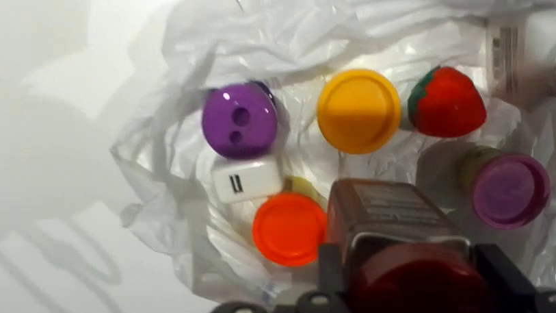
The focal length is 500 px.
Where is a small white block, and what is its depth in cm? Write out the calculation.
Location: (247, 179)
Endpoints: (212, 183), (280, 171)
Size in pixels = √((280 − 212)² + (183 − 171)²) = 69 px
Actual size ≈ 4.5 cm
Distance = focal length × actual size ÷ size in pixels = 500 × 4.5 ÷ 69 = 32.6 cm
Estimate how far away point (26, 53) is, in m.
0.34
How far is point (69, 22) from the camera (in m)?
0.33
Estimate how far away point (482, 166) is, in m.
0.33
